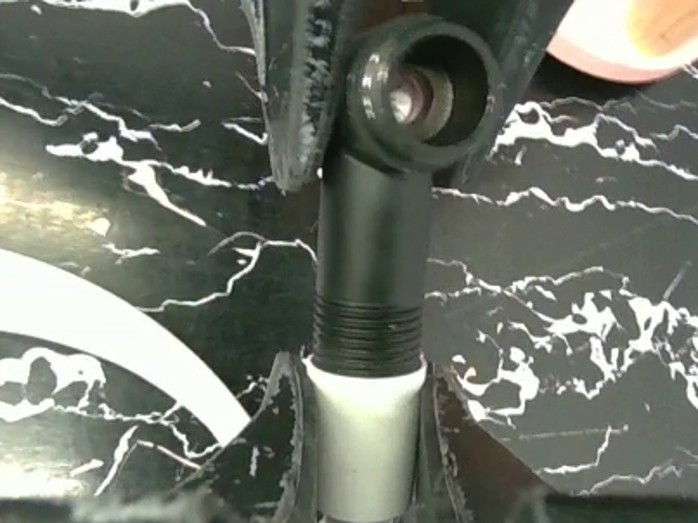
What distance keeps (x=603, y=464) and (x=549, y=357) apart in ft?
0.191

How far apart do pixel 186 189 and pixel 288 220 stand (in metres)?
0.044

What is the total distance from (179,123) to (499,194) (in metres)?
0.153

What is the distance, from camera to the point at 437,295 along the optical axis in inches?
12.15

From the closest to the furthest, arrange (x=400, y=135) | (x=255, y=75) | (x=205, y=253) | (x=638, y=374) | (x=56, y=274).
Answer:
1. (x=400, y=135)
2. (x=56, y=274)
3. (x=205, y=253)
4. (x=255, y=75)
5. (x=638, y=374)

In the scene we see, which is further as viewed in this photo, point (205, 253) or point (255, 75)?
point (255, 75)

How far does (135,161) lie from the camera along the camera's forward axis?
0.279 metres

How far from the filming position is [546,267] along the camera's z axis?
0.331 meters

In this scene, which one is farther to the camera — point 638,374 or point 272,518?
point 638,374

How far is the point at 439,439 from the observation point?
0.319 feet

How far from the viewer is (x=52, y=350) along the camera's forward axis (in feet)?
0.832

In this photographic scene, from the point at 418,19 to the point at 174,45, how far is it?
0.219 metres

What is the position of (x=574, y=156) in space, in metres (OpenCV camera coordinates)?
(0.118, -0.055, 0.351)

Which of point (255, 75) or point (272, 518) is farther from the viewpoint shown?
point (255, 75)

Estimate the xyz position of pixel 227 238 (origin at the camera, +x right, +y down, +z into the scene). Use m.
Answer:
(-0.050, -0.009, 0.284)

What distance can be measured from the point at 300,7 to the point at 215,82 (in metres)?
0.213

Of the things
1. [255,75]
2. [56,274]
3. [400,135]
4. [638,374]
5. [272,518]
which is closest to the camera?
[272,518]

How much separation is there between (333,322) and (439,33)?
51mm

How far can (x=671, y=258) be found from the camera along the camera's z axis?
0.358 m

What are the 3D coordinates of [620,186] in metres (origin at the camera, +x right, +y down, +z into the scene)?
(0.146, -0.040, 0.357)

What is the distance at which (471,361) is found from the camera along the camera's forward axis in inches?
12.08

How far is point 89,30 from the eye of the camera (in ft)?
0.935

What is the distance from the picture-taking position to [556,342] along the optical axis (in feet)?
1.061
